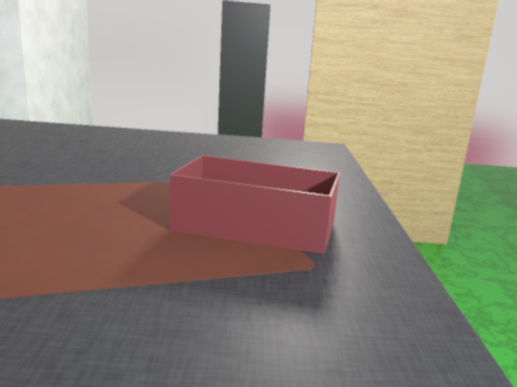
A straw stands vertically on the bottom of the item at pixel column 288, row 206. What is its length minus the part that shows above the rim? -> ~5 cm
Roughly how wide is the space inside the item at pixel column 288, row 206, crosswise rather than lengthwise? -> ~8 cm
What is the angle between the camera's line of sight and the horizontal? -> ~17°
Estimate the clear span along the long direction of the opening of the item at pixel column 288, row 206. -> ~14 cm
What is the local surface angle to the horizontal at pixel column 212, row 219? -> ~90°
